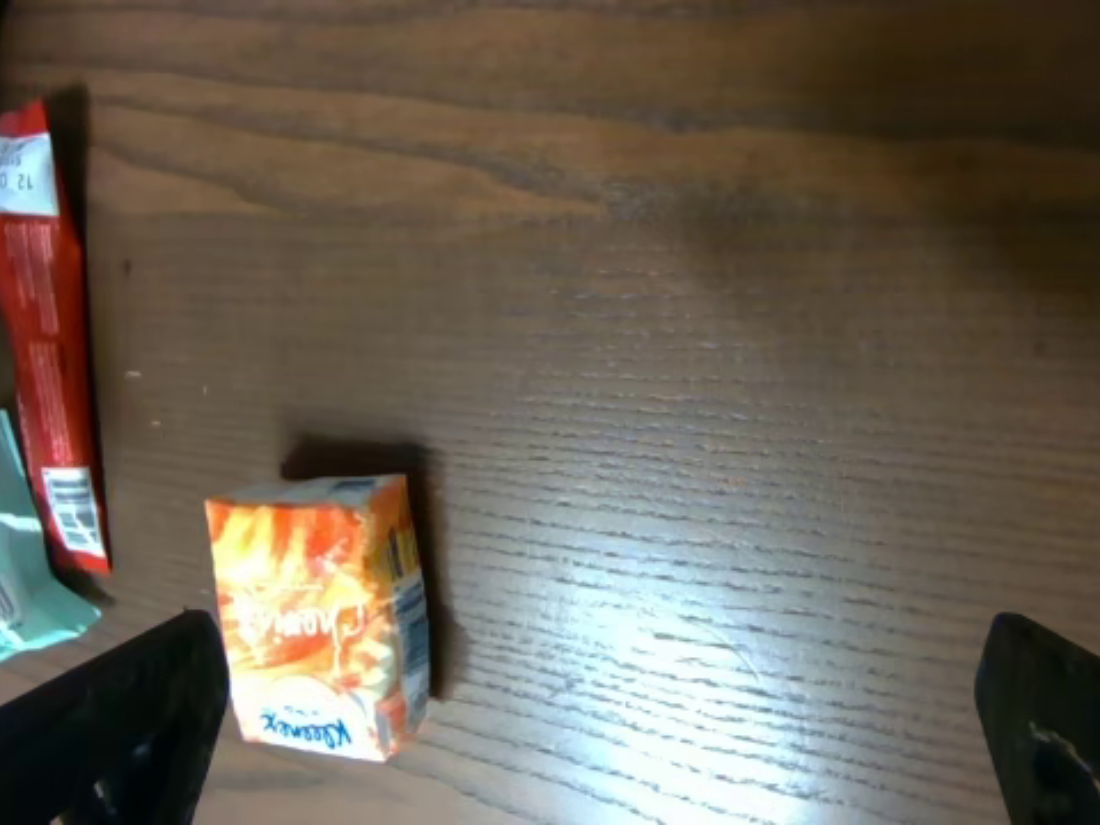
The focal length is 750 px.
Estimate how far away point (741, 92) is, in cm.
17.5
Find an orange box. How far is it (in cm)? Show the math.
Location: (317, 571)
Edge pixels: (307, 483), (339, 756)
Apparent span = sqrt((339 - 307)**2 + (756 - 483)**2) = 275 px
True span ~ 7.4 cm
Distance = focal length * true span / apparent span = 750 * 7.4 / 275 = 20.2 cm
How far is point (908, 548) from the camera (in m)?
0.176
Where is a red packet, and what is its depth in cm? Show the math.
Location: (21, 216)
Edge pixels: (0, 117), (102, 571)
Apparent span = sqrt((102 - 0)**2 + (571 - 117)**2) = 465 px
True span ~ 15.1 cm
Distance = focal length * true span / apparent span = 750 * 15.1 / 465 = 24.4 cm
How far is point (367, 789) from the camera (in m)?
0.236
